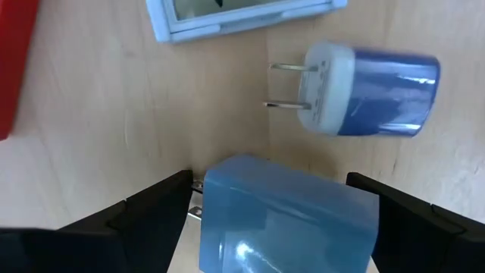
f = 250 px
Right now, the red block is 0.101 meters from the gripper tips.
